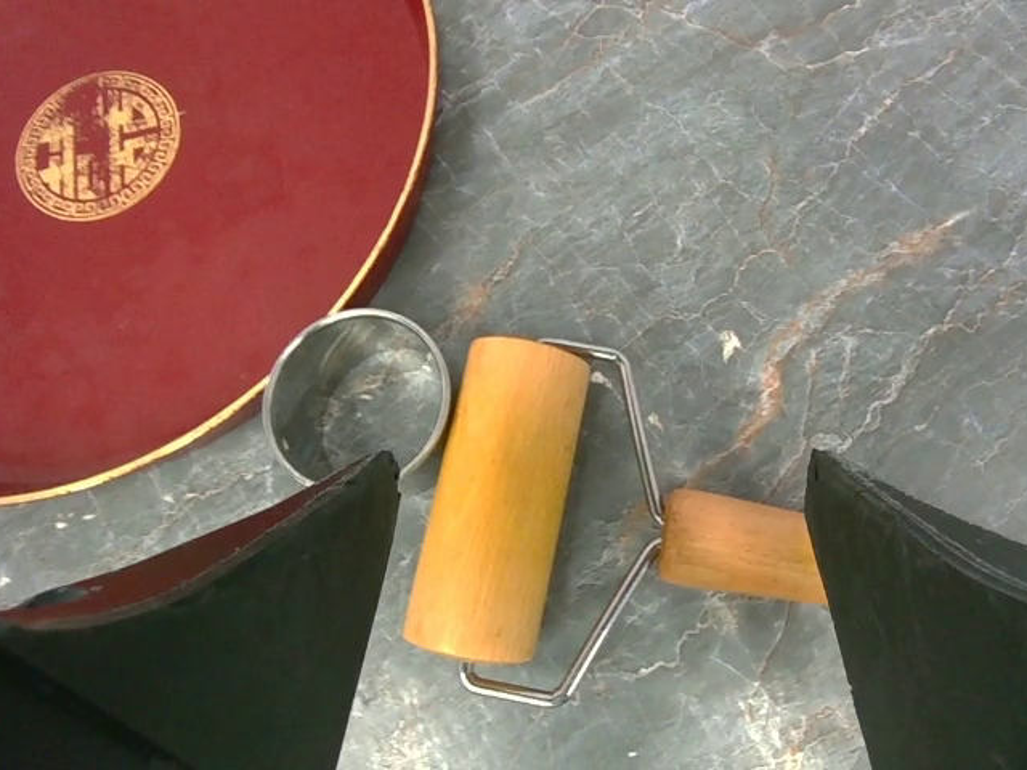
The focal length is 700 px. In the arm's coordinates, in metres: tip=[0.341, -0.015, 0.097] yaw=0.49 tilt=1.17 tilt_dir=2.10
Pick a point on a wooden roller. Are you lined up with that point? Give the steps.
Wooden roller: at (483, 568)
Where the gripper would land if it went straight down: (626, 511)
Gap right in the image ~ -0.038 m
Gap up in the image ~ -0.020 m
Image right, in the arm's axes = (cos(yaw), sin(yaw)) = (cos(0.49), sin(0.49)) = (0.882, 0.471)
Image up, in the arm's axes = (-sin(yaw), cos(yaw)) = (-0.471, 0.882)
Move = gap right * image right + gap up * image up = -0.038 * (0.882, 0.471) + (-0.020) * (-0.471, 0.882) = (-0.024, -0.036) m
Goal = tip + move = (0.341, -0.015) + (-0.024, -0.036) = (0.317, -0.051) m
Length of the move = sqrt((-0.024)**2 + (-0.036)**2) = 0.043 m
Lined up (within 0.02 m)? 0.043 >= 0.02, so no
